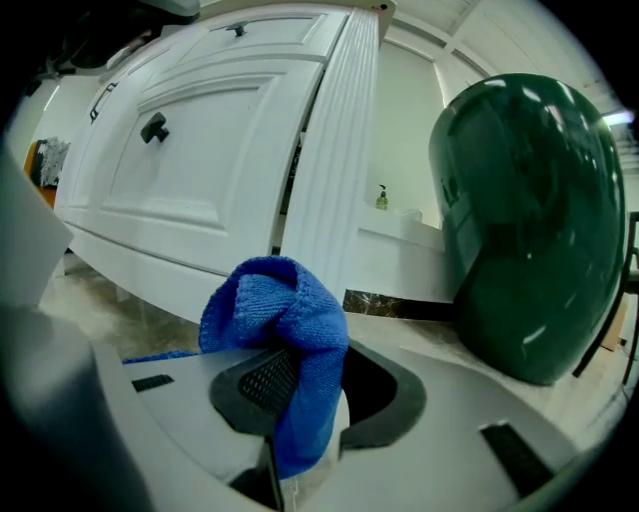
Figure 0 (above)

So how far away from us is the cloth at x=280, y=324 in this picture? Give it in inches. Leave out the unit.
3.0
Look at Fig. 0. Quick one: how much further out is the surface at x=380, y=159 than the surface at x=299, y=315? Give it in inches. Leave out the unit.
27.1
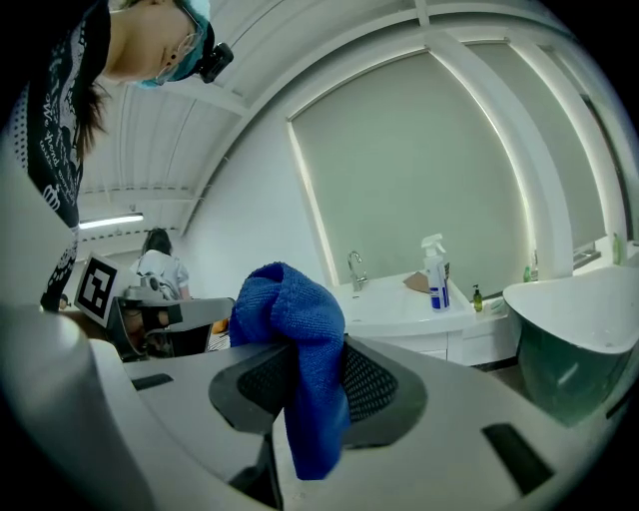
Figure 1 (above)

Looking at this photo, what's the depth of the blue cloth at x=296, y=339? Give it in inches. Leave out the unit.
3.2
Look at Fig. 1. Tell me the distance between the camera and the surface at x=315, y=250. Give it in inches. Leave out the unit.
47.4
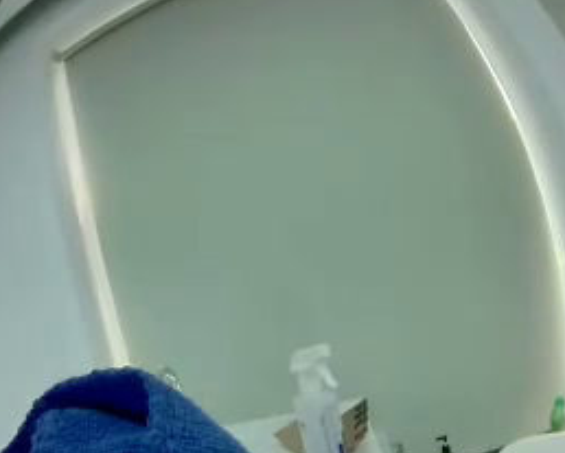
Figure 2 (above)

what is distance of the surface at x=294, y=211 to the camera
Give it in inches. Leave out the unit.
45.4
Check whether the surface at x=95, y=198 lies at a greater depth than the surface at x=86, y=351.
Yes.
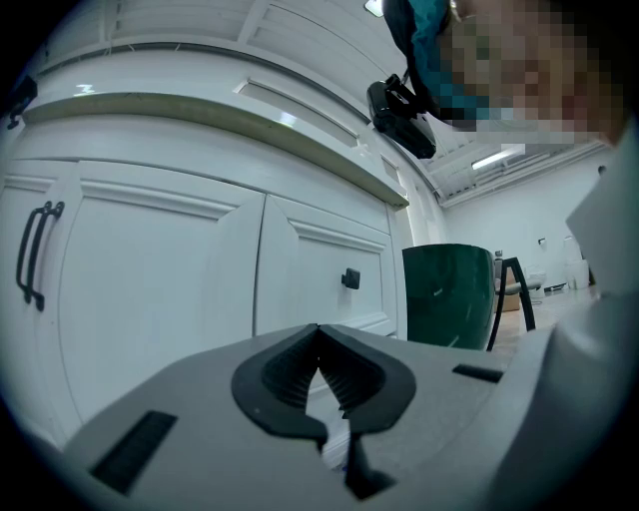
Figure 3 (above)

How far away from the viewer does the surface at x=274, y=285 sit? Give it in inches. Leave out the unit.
6.7
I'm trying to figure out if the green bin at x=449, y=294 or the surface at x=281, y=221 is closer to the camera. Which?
surface at x=281, y=221
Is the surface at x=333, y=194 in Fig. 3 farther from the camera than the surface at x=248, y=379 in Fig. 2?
No.
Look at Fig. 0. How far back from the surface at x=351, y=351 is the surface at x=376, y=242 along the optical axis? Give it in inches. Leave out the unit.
20.7
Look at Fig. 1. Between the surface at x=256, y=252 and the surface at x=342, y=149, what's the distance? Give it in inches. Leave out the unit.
52.7
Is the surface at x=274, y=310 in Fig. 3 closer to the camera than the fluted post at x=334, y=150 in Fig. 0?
No.
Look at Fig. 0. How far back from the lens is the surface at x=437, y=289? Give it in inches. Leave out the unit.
25.0
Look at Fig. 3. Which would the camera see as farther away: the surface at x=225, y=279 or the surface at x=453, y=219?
surface at x=453, y=219
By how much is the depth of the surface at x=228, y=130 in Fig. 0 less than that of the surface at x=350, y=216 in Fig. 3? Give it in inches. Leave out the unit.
7.3
